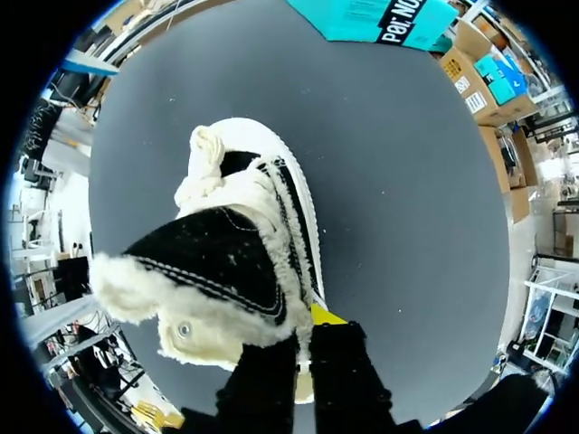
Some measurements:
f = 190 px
Q: Find the distance between the point at (314, 97) and the point at (329, 124). Answer in cm.
A: 4.1
Q: In the actual world, the point at (332, 251) is how far from the point at (412, 228), in cm?
A: 9.2
Q: Would you say the point at (329, 124) sits under 10 cm away from the camera? True or false?
A: False.
Q: The point at (410, 246) is how far from the point at (343, 256), in cm?
A: 7.7
Q: How far does the point at (364, 297) lie from the point of view of this shot, in cm?
A: 17.9
Q: From the camera, how far is the point at (314, 97), in cm?
A: 17.5
